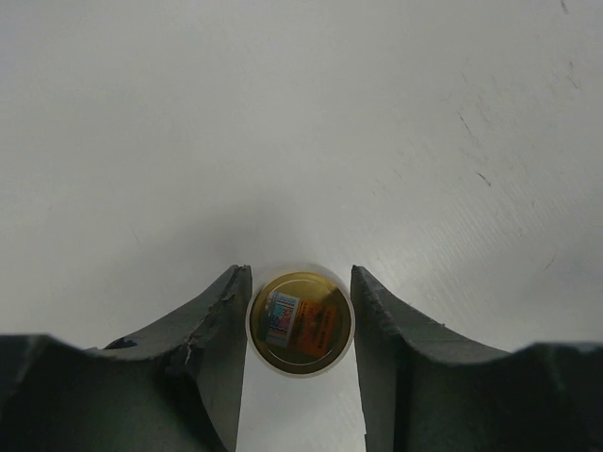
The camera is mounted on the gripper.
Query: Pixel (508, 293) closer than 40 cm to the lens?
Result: Yes
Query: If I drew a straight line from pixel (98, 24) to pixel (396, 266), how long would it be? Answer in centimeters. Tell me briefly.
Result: About 25.9 cm.
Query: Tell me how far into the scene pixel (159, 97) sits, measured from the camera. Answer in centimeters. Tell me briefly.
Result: About 24.3 cm from the camera.
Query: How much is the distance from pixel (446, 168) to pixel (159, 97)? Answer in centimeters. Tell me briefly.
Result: Best guess: 19.5 cm.
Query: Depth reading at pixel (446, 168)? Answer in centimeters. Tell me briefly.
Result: Close to 24.2 cm.
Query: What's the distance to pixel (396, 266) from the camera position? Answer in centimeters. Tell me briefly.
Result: Roughly 23.0 cm.
